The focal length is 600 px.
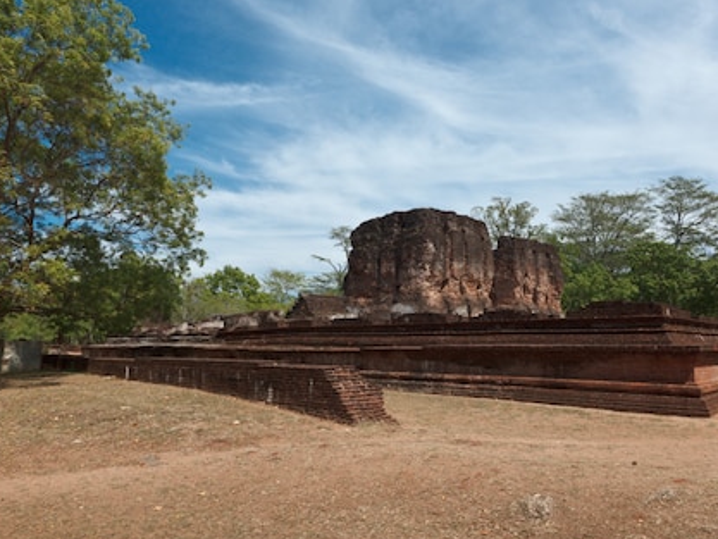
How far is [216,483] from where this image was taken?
5.55 metres

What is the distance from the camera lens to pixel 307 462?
6.06m

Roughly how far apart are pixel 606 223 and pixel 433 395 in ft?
124

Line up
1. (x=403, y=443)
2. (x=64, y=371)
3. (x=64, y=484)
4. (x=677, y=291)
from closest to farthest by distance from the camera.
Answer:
1. (x=64, y=484)
2. (x=403, y=443)
3. (x=64, y=371)
4. (x=677, y=291)

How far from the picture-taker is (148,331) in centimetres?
2415

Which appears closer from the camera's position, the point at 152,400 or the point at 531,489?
the point at 531,489

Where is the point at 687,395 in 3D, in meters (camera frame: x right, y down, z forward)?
(5.25, 2.00, 9.16)

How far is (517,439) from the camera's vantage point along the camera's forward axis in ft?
23.5

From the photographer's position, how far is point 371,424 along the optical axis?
805 cm

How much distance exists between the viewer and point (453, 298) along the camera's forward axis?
26.1m

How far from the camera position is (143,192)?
47.2 feet

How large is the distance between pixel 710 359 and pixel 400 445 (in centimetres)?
660

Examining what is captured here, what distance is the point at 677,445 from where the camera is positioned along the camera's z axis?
685 centimetres

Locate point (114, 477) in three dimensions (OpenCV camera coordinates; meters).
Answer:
(-2.33, 2.00, 5.95)

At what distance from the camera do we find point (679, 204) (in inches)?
1645

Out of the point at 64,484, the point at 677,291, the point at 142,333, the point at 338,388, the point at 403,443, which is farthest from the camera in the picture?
the point at 677,291

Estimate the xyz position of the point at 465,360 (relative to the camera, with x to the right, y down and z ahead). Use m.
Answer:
(2.30, 1.95, 12.61)

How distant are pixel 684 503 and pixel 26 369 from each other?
17.0m

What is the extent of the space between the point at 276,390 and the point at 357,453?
3363mm

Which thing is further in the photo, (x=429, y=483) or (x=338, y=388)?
(x=338, y=388)

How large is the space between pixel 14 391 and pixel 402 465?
354 inches

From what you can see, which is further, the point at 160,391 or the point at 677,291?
the point at 677,291

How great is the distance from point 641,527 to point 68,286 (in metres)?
13.5
